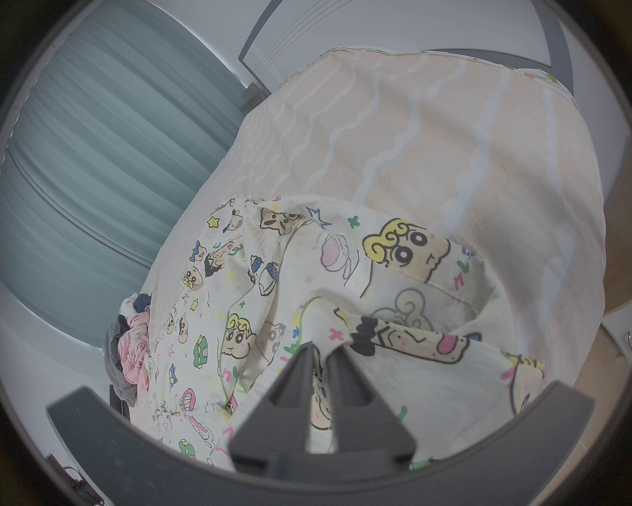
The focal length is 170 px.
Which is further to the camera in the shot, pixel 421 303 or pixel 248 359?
pixel 248 359

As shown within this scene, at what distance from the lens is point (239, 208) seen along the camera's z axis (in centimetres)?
25.4

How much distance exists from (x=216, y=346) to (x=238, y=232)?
0.505 ft

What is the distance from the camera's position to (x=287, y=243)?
0.574 ft

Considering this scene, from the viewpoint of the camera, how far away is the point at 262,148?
0.370 meters

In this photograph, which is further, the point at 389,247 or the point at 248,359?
the point at 248,359

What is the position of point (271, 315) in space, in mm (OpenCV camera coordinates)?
(-41, 58, 151)

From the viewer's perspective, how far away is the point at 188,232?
0.540 m

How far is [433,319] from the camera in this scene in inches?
2.90

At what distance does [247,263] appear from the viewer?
0.186m

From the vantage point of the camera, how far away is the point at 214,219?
27.2 cm

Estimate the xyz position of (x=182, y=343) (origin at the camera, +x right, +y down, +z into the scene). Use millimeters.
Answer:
(-226, 153, 221)

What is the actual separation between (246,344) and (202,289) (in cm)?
18.3

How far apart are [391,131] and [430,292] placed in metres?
0.167

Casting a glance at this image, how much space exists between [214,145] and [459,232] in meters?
1.641

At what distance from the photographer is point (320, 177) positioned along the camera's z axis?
194 mm

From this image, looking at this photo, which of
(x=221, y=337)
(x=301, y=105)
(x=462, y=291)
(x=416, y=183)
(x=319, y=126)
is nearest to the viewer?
(x=462, y=291)

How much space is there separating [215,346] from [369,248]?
0.698 feet

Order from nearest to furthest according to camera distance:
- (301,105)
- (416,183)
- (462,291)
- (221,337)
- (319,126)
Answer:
(462,291) < (416,183) < (221,337) < (319,126) < (301,105)

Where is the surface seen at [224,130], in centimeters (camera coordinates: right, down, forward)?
(-77.5, -104.8, 115.4)

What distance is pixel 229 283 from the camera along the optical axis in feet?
0.600

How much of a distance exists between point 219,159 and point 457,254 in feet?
5.392

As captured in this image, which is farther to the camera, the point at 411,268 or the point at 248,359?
the point at 248,359
